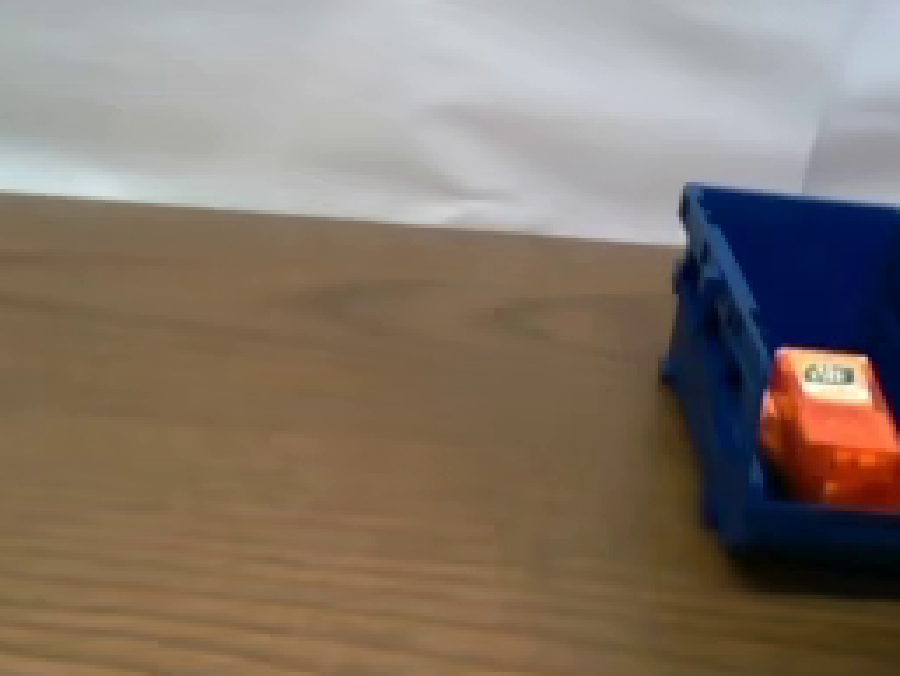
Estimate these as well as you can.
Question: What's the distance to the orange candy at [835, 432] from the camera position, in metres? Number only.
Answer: 0.391

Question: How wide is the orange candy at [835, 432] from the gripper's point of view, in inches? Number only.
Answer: 1.8

